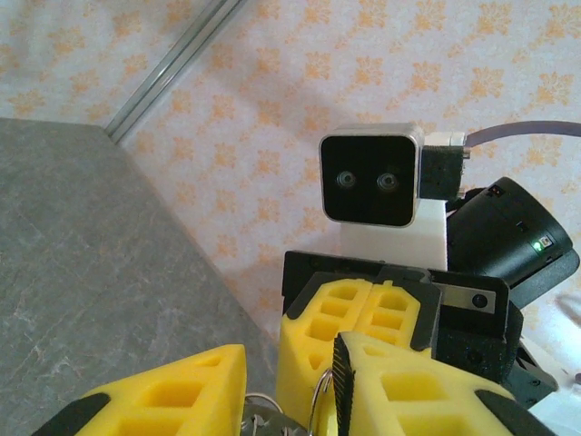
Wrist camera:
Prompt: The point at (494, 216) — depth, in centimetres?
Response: 21 cm

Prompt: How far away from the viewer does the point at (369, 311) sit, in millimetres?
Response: 129 mm

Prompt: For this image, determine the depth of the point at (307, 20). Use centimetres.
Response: 63 cm

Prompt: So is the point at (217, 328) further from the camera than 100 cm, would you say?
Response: No

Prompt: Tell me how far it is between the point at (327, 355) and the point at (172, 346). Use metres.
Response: 0.48 m

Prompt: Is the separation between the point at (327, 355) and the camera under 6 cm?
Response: No

